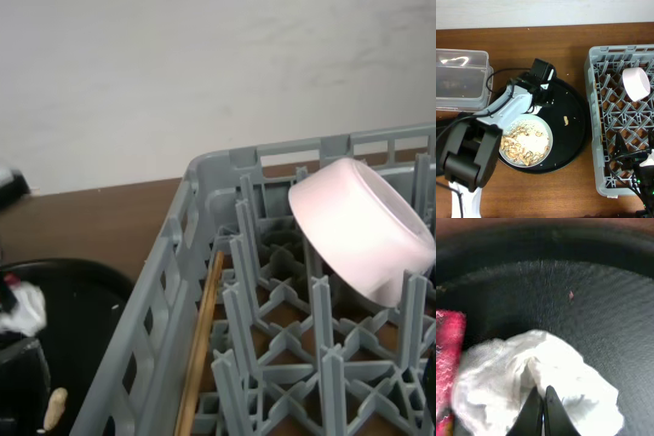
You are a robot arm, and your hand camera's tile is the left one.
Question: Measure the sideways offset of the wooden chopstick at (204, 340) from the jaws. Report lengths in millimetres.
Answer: I'd say 21 millimetres to the left.

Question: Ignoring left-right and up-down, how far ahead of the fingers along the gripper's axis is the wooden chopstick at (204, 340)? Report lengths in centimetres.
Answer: 15.8 centimetres along the approach axis.

